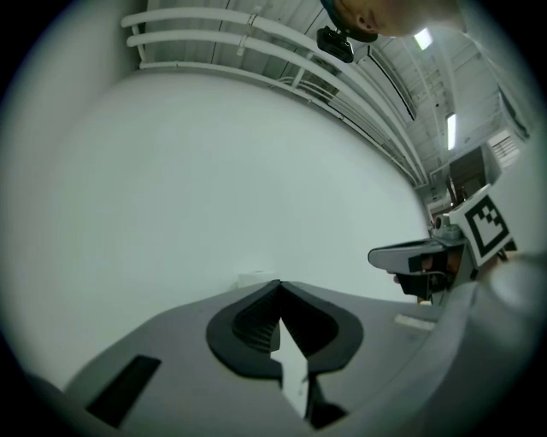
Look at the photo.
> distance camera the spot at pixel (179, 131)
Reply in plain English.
Measured from the camera, the spot at pixel (179, 131) is 0.386 m away.
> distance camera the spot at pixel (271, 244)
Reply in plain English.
Measured from the camera, the spot at pixel (271, 244) is 0.420 m away.
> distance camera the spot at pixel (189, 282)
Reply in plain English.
Measured from the camera, the spot at pixel (189, 282) is 0.287 m away.
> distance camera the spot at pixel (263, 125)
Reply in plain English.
Measured from the camera, the spot at pixel (263, 125) is 0.589 m away.
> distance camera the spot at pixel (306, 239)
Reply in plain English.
Measured from the camera, the spot at pixel (306, 239) is 0.485 m away.
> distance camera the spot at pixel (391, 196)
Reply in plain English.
Measured from the camera, the spot at pixel (391, 196) is 1.092 m away.
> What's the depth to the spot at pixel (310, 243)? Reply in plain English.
From where the picture was taken, the spot at pixel (310, 243) is about 0.487 m away.
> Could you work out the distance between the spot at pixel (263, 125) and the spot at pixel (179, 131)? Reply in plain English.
The distance separating the spot at pixel (263, 125) and the spot at pixel (179, 131) is roughly 0.401 m.
